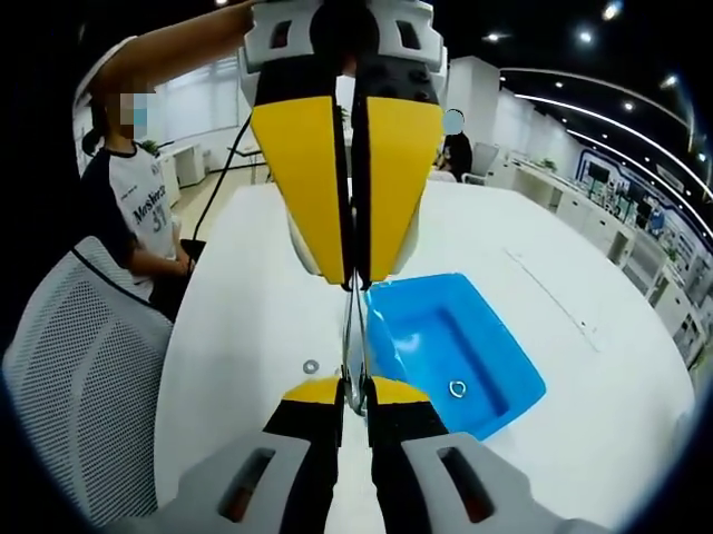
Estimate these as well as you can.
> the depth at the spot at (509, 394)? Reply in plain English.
Somewhere near 16.9 cm.
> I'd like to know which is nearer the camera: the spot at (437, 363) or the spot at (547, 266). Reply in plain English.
The spot at (437, 363), it seems.
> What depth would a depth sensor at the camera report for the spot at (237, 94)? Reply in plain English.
The camera is 277.6 cm from the spot at (237, 94).
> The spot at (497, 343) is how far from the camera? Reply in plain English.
It's about 19.5 cm away.
